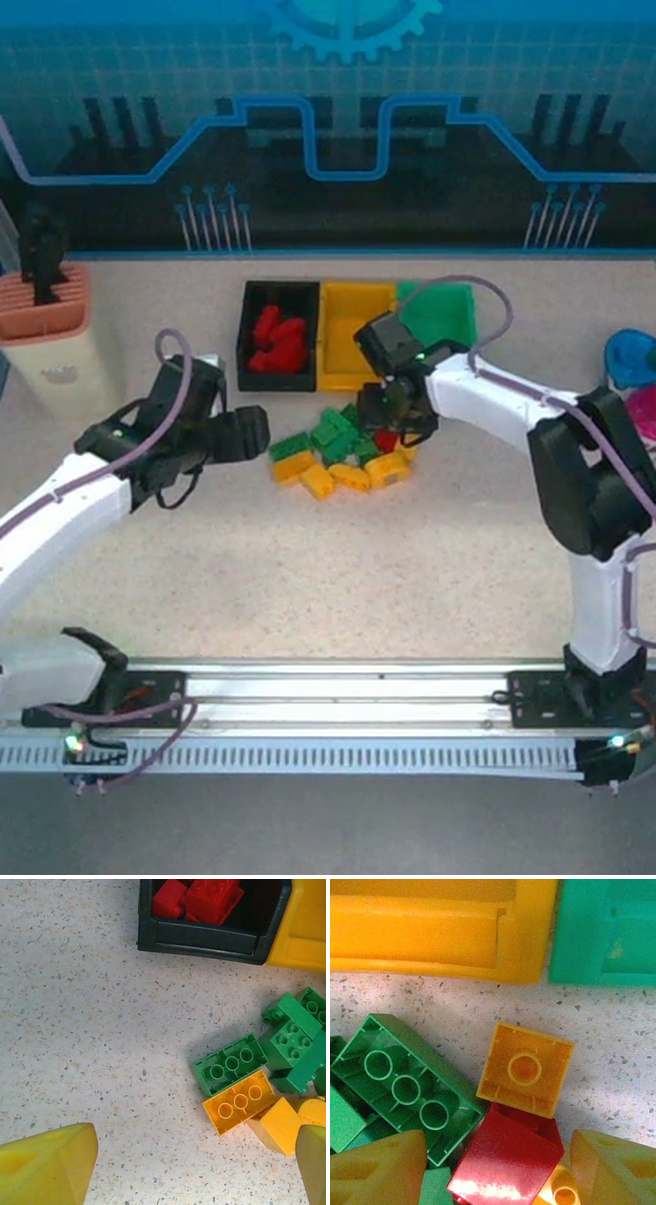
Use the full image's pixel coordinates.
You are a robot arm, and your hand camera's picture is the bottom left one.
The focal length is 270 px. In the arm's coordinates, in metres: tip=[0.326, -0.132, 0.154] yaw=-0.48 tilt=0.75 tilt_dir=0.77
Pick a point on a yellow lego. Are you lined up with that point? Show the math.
Yellow lego: pixel (240, 1100)
Going straight down, the gripper lands at: (150, 1118)
Error right in the image ≈ 0.075 m
Error up in the image ≈ 0.016 m
Image right, in the arm's axes = (cos(yaw), sin(yaw)) = (cos(-0.48), sin(-0.48)) = (0.887, -0.462)
Image up, in the arm's axes = (-sin(yaw), cos(yaw)) = (0.462, 0.887)
Move = error right · image right + error up · image up = 0.075 · (0.887, -0.462) + 0.016 · (0.462, 0.887) = (0.074, -0.020) m
Goal = tip + move = (0.326, -0.132) + (0.074, -0.020) = (0.400, -0.152) m
Length of the move = √(0.074² + (-0.020)²) = 0.077 m
Lined up (within 0.02 m)? 0.077 ≥ 0.02, so no
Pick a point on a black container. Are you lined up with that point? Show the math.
Black container: pixel (199, 940)
Going straight down, the gripper lands at: (150, 1118)
Error right in the image ≈ 0.031 m
Error up in the image ≈ 0.150 m
Image right, in the arm's axes = (cos(yaw), sin(yaw)) = (cos(-0.48), sin(-0.48)) = (0.887, -0.462)
Image up, in the arm's axes = (-sin(yaw), cos(yaw)) = (0.462, 0.887)
Move = error right · image right + error up · image up = 0.031 · (0.887, -0.462) + 0.150 · (0.462, 0.887) = (0.097, 0.119) m
Goal = tip + move = (0.326, -0.132) + (0.097, 0.119) = (0.423, -0.013) m
Length of the move = √(0.097² + 0.119²) = 0.154 m
Lined up (within 0.02 m)? 0.154 ≥ 0.02, so no
